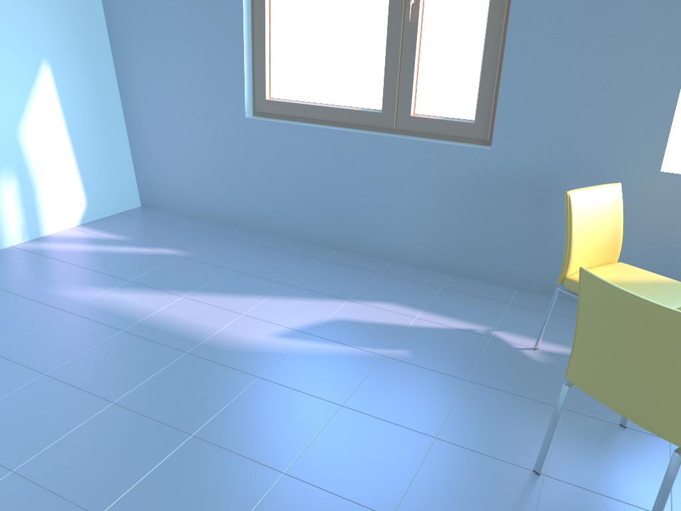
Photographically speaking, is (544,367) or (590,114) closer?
(544,367)

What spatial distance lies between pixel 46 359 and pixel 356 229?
1.76m

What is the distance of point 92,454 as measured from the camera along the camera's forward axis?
183cm

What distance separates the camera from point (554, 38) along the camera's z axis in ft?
8.67

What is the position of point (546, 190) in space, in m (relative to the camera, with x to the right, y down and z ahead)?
(1.01, -0.32, 2.87)

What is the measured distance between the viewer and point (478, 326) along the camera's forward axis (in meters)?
2.71

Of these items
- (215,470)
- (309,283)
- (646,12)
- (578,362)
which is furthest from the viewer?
(309,283)

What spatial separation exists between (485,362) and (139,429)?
135 centimetres

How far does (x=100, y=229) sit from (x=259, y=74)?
1.39m

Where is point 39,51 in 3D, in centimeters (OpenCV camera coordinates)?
(-173, -117, 339)

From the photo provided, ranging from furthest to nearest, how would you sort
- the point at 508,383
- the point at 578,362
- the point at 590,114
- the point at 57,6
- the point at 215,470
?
the point at 57,6
the point at 590,114
the point at 508,383
the point at 215,470
the point at 578,362

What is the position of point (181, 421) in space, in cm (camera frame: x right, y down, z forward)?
(-54, 56, 200)

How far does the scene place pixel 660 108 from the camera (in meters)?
2.55

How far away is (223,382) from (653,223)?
2.03 metres

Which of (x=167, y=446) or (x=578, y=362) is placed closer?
(x=578, y=362)

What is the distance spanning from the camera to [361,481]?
1773 millimetres

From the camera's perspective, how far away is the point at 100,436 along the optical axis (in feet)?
6.27

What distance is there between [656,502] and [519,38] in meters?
2.02

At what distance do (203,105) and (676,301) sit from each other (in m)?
2.78

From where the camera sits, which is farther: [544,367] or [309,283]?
[309,283]

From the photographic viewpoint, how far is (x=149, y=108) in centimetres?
384

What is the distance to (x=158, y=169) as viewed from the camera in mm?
3978

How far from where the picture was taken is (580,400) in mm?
2205
